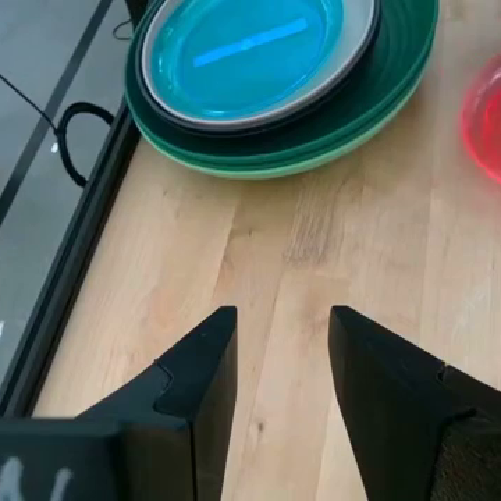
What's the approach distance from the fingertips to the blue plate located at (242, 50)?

12.0 inches

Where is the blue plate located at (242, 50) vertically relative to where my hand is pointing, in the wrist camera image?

3.4 inches up

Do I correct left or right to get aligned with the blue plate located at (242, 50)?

left

